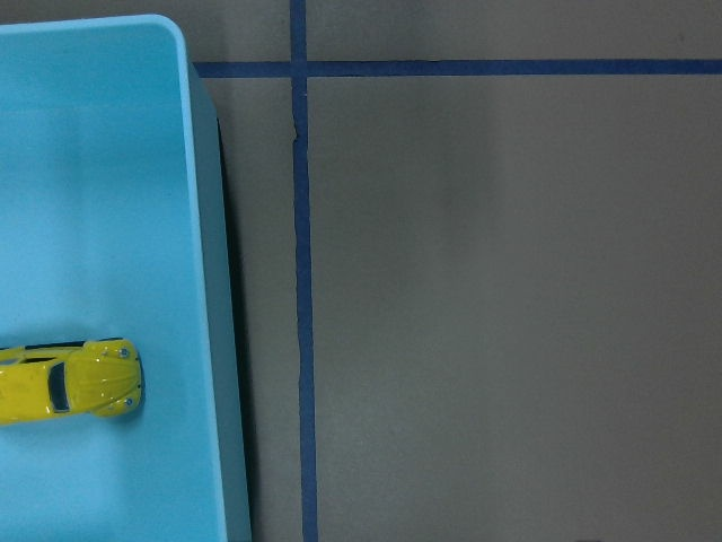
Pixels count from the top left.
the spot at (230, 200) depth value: 346 mm
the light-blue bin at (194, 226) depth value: 250 mm
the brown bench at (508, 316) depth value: 357 mm
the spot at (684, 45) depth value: 356 mm
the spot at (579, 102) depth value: 354 mm
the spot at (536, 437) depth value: 360 mm
